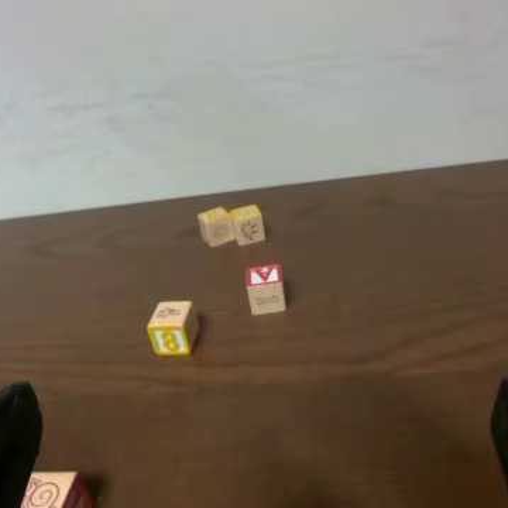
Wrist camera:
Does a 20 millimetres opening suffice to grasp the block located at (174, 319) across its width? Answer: nope
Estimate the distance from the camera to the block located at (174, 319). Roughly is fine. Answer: about 352 millimetres
